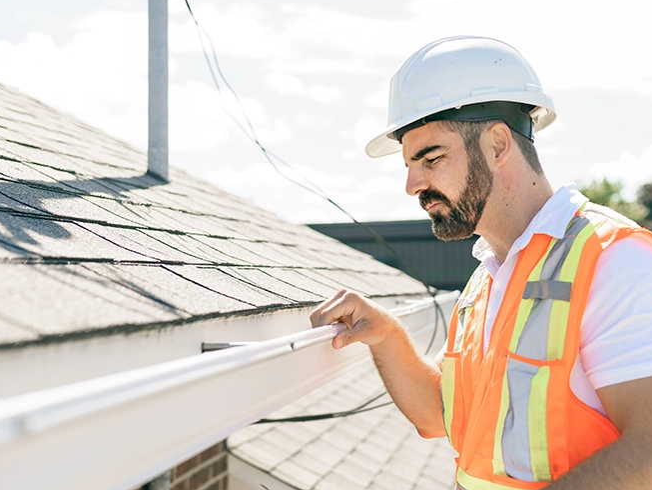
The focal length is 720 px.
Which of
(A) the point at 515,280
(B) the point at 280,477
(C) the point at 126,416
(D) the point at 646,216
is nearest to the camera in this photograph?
(C) the point at 126,416

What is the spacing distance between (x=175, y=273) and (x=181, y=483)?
2.39 metres

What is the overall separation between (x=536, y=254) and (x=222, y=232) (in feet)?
6.10

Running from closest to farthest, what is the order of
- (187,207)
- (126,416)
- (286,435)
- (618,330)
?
1. (126,416)
2. (618,330)
3. (187,207)
4. (286,435)

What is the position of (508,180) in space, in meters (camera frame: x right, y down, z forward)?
(0.58, -0.20, 2.25)

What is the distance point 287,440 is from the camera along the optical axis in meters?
5.42

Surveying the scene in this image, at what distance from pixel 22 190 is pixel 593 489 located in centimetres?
183

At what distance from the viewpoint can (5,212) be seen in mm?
1871

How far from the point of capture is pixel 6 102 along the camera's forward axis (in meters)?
4.52

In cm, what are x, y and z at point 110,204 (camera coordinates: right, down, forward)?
(-82, -15, 278)

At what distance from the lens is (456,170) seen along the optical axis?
229 centimetres

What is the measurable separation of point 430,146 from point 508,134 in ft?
0.82

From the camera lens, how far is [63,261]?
1.66m

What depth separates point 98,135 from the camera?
5.36 metres

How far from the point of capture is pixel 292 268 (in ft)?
11.2

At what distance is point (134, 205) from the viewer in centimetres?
306

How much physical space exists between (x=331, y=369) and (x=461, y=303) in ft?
1.89

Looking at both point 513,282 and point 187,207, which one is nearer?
point 513,282

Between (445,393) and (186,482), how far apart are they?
7.29 feet

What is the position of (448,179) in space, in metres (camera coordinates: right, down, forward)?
(0.39, -0.21, 2.30)

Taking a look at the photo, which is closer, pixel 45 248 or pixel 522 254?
pixel 45 248

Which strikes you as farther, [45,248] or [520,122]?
[520,122]

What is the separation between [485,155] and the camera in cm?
226
